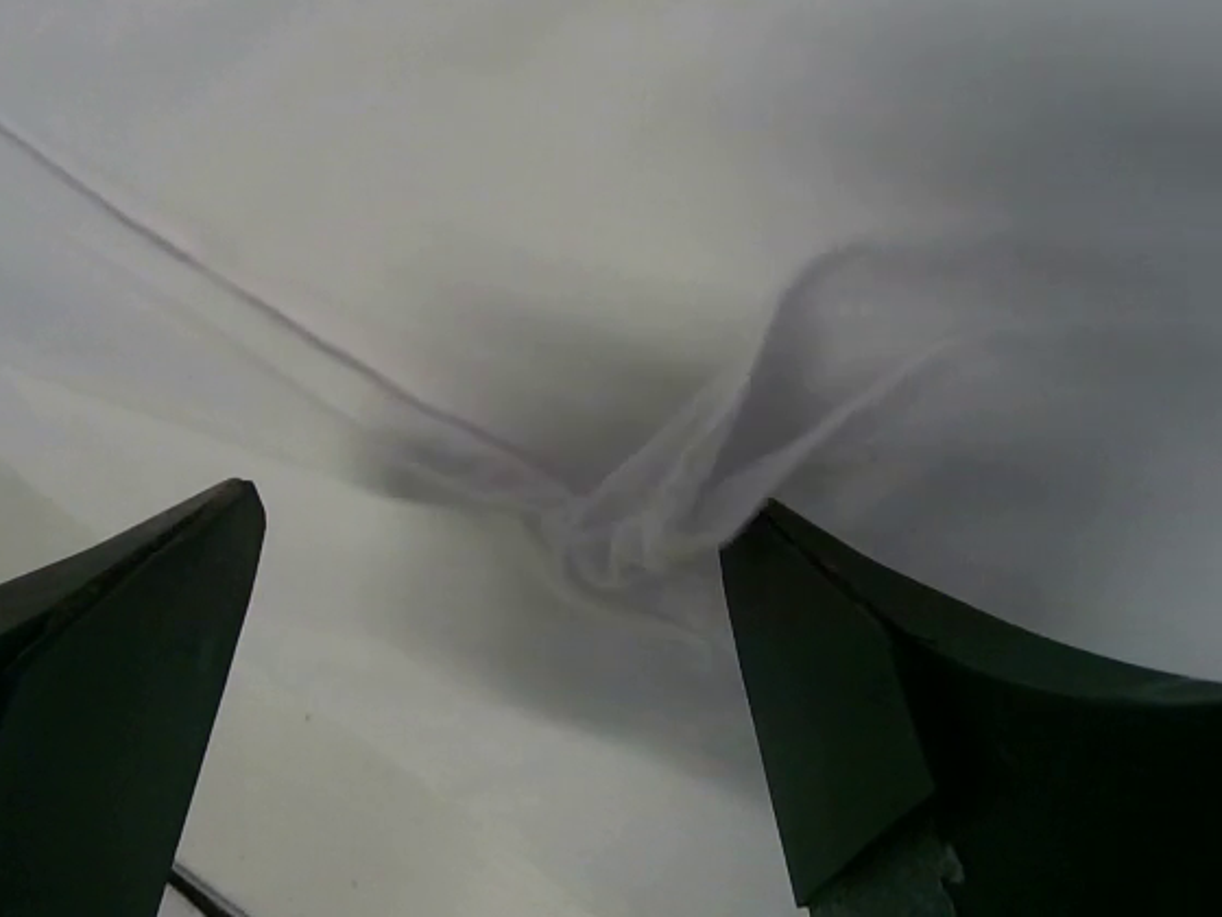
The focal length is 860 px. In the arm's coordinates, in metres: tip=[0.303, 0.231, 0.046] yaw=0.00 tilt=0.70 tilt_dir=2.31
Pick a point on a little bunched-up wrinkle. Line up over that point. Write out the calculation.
Little bunched-up wrinkle: pixel (614, 525)
Going straight down, the gripper lands at: (564, 441)
Error right in the image ≈ 0.012 m
Error up in the image ≈ -0.016 m
Image right, in the arm's axes = (cos(yaw), sin(yaw)) = (cos(0.00), sin(0.00)) = (1.000, 0.000)
Image up, in the arm's axes = (-sin(yaw), cos(yaw)) = (0.000, 1.000)
Move = error right × image right + error up × image up = 0.012 × (1.000, 0.000) + (-0.016) × (0.000, 1.000) = (0.012, -0.016) m
Target = tip + move = (0.303, 0.231) + (0.012, -0.016) = (0.315, 0.215) m
Length of the move = √(0.012² + (-0.016)²) = 0.02000 m
Lined up before the move (within 0.02 m)? 0.02000 ≥ 0.02, so no
